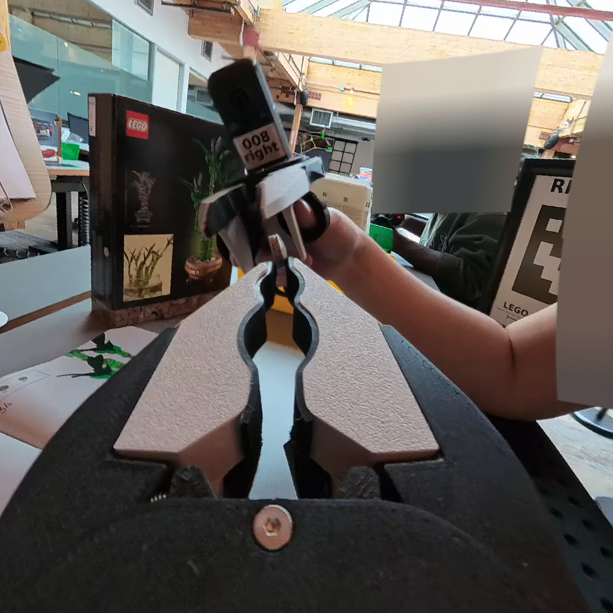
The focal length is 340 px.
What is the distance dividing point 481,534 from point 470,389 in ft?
1.104

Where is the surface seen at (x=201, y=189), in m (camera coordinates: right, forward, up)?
(-0.139, 0.429, 0.155)

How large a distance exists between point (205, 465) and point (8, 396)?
11.63 inches

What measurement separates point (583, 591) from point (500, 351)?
7.09 inches

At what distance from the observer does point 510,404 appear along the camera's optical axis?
0.363 metres

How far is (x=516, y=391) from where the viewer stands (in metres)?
0.356

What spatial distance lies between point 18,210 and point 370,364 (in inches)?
16.50

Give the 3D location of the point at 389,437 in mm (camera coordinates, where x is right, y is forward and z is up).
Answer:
(16, 69, -26)

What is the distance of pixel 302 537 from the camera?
0.051 m

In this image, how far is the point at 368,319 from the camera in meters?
0.100

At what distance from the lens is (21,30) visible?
3.349 m

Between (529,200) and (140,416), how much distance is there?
68.5cm

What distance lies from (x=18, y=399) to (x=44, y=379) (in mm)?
33

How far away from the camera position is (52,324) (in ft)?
1.258

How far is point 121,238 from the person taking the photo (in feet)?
1.211

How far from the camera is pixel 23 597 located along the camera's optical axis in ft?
0.141

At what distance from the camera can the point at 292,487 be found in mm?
267

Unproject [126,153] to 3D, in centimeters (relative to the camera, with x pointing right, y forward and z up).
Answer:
(-19.3, 33.8, 16.3)
